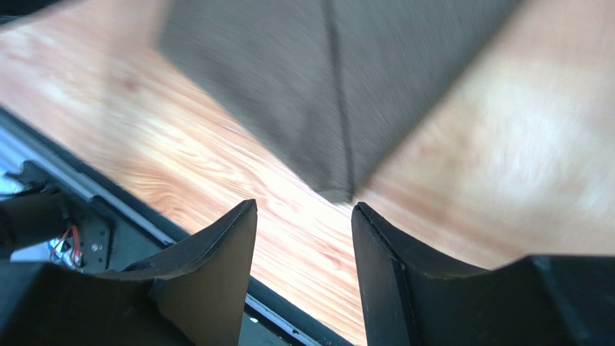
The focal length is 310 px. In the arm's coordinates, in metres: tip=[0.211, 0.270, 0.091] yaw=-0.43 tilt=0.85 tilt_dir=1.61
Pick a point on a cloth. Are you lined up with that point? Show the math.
Cloth: pixel (327, 71)
Going straight down, the gripper lands at: (356, 180)
Offset right in the image: about -0.021 m
Offset up in the image: about 0.077 m
Image right, in the arm's axes = (cos(yaw), sin(yaw)) = (cos(-0.43), sin(-0.43)) = (0.909, -0.417)
Image up, in the arm's axes = (-sin(yaw), cos(yaw)) = (0.417, 0.909)
Move = offset right * image right + offset up * image up = -0.021 * (0.909, -0.417) + 0.077 * (0.417, 0.909) = (0.013, 0.079) m
Goal = tip + move = (0.211, 0.270) + (0.013, 0.079) = (0.224, 0.349) m
Distance to move = sqrt(0.013^2 + 0.079^2) = 0.080 m
Lined up (within 0.02 m)? 0.080 >= 0.02, so no
